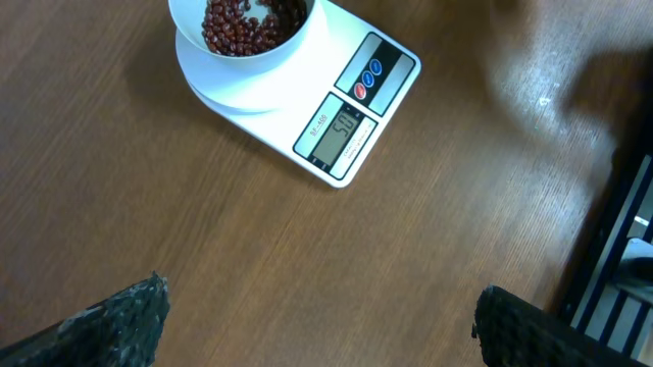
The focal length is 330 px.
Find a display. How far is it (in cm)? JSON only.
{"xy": [337, 137], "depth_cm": 31.2}
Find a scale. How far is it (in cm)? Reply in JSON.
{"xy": [313, 106], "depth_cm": 31.2}
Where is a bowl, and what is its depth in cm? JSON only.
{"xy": [189, 20], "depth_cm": 28.1}
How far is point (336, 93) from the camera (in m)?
0.32
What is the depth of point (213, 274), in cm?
31.5
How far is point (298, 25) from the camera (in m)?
0.30
